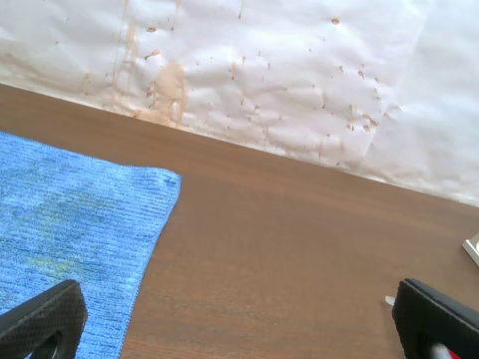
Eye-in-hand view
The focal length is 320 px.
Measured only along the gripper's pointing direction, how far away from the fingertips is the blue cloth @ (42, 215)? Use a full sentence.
Moving straight along its axis, the tool tip reaches the level of the blue cloth after 193 mm.

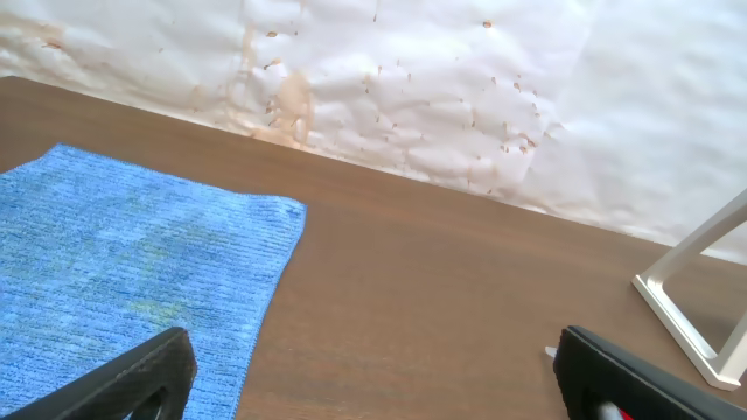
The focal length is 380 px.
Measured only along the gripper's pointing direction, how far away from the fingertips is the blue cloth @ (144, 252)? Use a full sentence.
Moving straight along its axis, the tool tip reaches the level of the blue cloth after 192 mm.

